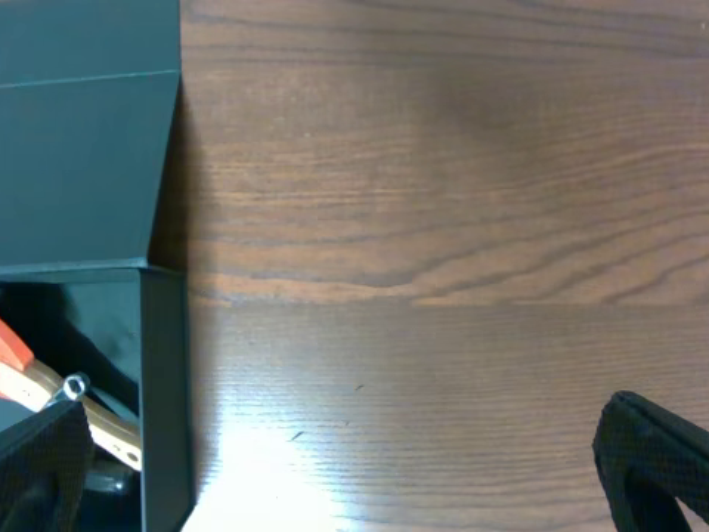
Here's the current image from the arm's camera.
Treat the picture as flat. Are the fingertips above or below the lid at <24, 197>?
below
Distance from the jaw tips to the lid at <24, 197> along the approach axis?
around 24.6 centimeters
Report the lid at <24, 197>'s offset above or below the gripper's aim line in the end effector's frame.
down by 2.4 centimeters
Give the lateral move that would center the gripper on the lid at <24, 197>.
left by 20.2 centimeters
